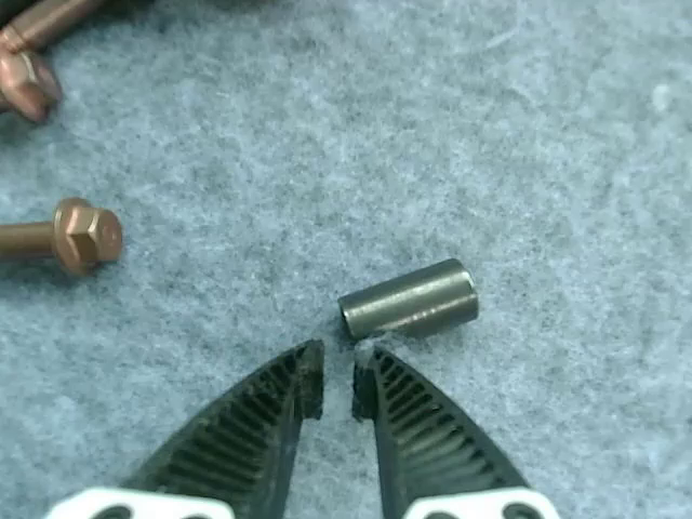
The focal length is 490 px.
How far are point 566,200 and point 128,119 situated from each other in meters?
0.130

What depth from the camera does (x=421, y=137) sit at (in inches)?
5.72

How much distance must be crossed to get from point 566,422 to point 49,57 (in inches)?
7.12

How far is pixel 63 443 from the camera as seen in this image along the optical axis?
0.128 metres

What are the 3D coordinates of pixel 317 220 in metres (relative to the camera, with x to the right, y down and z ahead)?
(-0.012, -0.011, 0.140)

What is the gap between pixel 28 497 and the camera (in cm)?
12.5

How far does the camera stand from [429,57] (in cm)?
14.9

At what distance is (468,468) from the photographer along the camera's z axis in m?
0.084

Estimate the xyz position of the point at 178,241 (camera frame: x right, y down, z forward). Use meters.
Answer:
(-0.050, -0.005, 0.136)

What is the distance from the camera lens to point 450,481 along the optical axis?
0.081m

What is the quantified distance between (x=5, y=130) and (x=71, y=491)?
0.330 feet

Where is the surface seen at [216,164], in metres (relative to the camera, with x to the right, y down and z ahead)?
(-0.041, -0.027, 0.140)

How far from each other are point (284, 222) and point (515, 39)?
0.299 ft

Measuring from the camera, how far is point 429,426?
3.70 inches

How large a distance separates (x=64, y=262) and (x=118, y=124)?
44 millimetres

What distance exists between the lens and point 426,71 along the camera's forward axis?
0.148m

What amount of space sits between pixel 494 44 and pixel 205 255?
0.354ft

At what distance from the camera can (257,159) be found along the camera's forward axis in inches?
5.56
